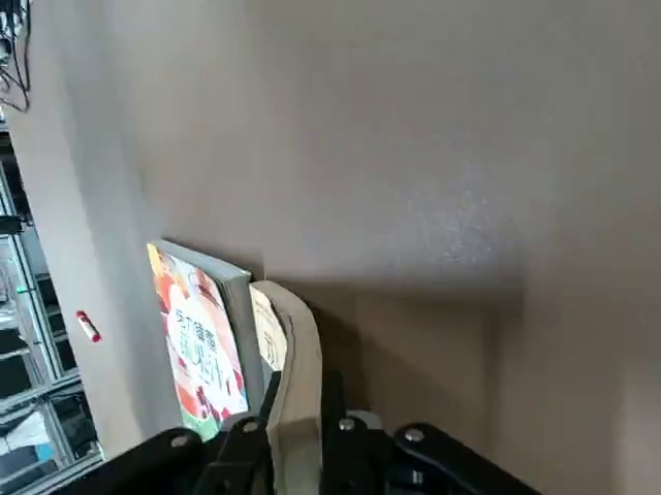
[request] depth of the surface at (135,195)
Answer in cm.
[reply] Maybe 41.5 centimetres.
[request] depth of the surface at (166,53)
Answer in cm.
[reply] Maybe 28.5 centimetres.
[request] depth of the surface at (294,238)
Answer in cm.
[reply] Maybe 22.3 centimetres.
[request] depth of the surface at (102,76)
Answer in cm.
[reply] Maybe 40.3 centimetres.
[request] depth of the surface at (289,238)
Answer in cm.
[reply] Maybe 22.7 centimetres.
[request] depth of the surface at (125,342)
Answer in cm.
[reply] Maybe 63.7 centimetres.
